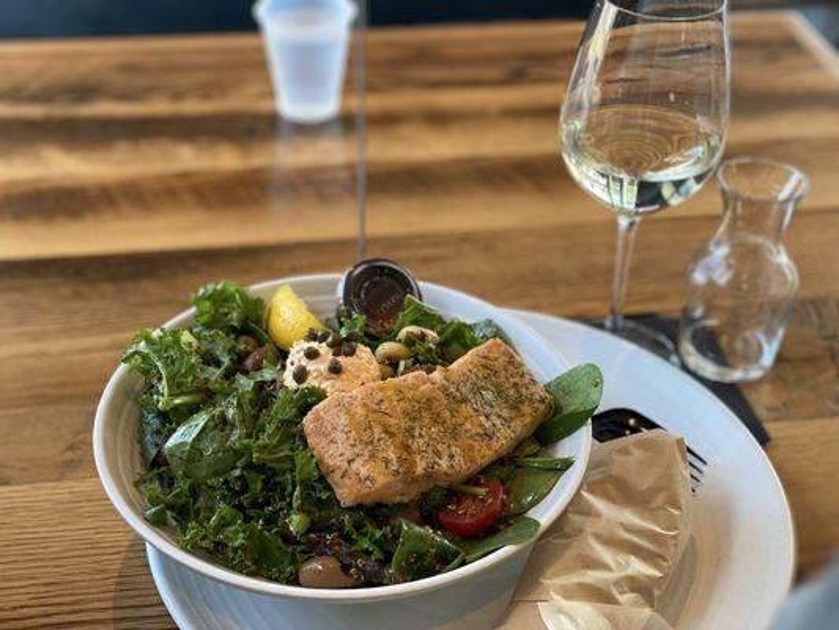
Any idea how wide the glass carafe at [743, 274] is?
5.8 cm.
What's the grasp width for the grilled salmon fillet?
4.8 cm.
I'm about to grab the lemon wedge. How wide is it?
2.2 cm.
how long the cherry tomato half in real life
3.0 cm.
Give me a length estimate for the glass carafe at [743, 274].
12.1 cm.
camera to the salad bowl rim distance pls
60.9 cm.
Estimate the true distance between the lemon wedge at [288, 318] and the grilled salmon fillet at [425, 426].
10.7 cm.
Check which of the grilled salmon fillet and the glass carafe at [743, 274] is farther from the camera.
The glass carafe.
